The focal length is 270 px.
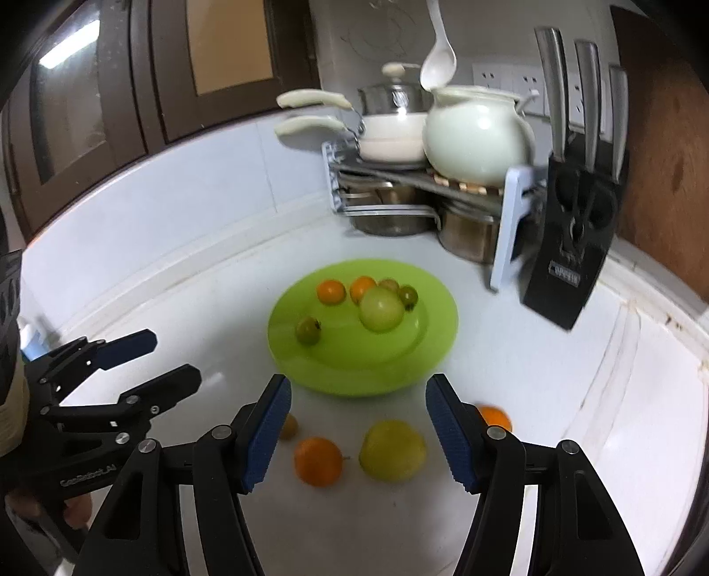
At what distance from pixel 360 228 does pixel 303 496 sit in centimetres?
44.8

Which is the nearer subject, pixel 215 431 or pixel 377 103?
pixel 215 431

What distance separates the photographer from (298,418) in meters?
0.238

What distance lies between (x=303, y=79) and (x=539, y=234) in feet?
1.882

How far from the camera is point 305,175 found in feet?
1.713

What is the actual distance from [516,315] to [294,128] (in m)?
0.471

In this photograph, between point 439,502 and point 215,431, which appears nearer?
point 215,431

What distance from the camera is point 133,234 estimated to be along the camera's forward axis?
364mm

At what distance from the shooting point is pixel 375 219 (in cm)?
46.2

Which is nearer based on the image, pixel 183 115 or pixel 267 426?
pixel 267 426

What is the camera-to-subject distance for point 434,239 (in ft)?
1.536

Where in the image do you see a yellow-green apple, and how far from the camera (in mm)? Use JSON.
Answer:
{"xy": [392, 450], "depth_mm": 167}

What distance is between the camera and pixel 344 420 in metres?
0.232

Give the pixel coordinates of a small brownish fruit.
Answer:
(289, 426)

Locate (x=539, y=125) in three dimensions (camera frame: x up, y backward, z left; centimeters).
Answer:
(29.6, -30.3, -30.0)

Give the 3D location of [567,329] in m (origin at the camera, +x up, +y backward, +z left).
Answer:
(-0.031, -0.266, -0.260)

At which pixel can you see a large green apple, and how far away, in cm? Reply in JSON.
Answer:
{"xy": [381, 309], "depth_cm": 28.1}

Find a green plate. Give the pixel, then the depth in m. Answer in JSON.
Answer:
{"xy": [426, 355], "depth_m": 0.261}

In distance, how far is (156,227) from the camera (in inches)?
15.33

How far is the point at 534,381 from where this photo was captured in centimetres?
23.1

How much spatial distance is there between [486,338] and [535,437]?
128 millimetres
